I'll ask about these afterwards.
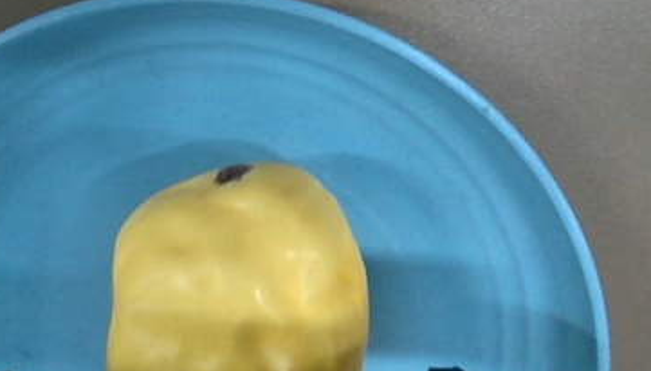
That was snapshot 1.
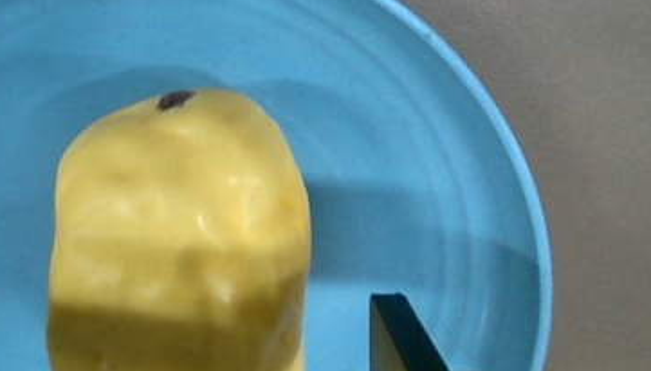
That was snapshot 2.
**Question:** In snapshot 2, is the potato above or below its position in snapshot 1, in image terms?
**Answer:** above

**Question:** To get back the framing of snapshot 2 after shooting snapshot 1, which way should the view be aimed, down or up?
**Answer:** down

